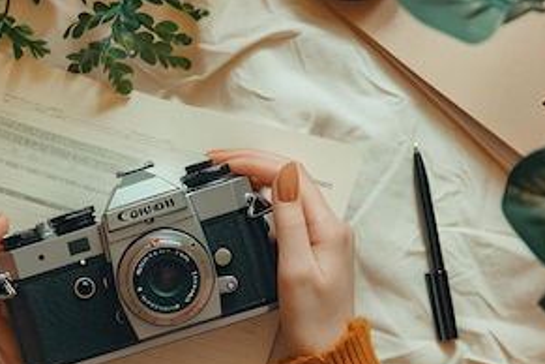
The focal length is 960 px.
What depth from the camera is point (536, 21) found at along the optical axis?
0.85m

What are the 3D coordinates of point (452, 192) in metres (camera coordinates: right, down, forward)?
(0.15, 0.01, 0.86)

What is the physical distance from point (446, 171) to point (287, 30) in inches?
7.3

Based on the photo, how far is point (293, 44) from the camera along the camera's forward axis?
85cm

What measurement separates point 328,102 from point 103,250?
0.24m

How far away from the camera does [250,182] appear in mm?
791

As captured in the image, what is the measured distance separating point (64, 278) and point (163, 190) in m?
0.11

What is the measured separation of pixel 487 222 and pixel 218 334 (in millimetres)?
253

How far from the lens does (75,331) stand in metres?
0.76

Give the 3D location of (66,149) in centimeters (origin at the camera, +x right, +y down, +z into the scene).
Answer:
(-18, -3, 82)

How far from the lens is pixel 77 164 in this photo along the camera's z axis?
0.82 m

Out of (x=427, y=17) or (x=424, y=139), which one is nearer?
(x=427, y=17)

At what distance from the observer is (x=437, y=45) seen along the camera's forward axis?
85 cm

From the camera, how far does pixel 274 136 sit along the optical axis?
840 mm

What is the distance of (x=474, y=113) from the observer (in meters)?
0.85

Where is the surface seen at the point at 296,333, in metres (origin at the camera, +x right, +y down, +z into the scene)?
(0.02, 0.12, 0.78)

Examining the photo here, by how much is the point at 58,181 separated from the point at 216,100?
156 millimetres

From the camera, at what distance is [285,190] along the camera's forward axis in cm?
77

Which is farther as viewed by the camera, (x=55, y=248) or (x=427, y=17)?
(x=55, y=248)

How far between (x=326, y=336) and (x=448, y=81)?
24 centimetres

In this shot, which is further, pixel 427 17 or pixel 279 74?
pixel 279 74
